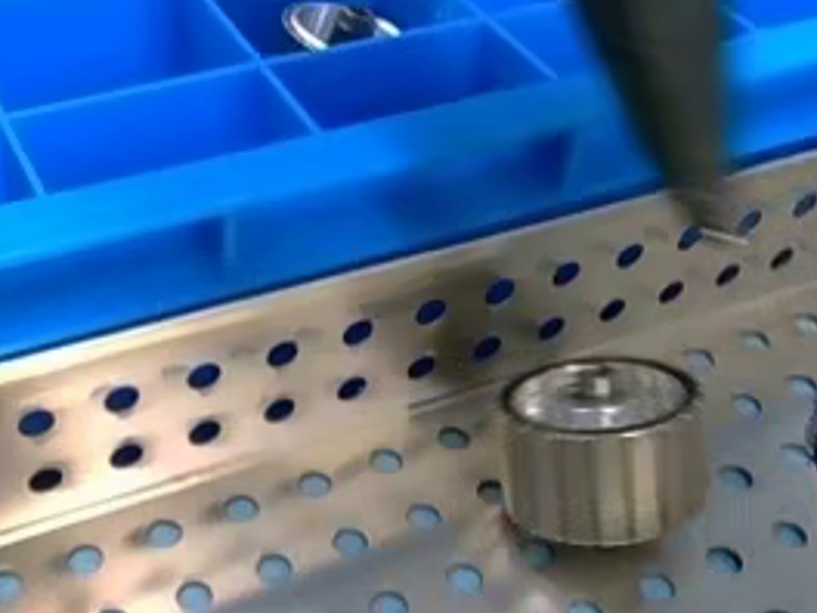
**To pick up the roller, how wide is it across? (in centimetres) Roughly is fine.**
3

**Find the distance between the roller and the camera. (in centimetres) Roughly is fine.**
20

